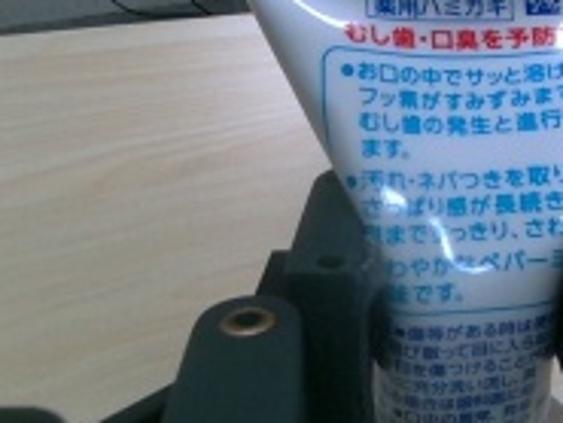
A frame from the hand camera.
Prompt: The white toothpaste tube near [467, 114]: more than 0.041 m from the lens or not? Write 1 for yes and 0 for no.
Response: 1

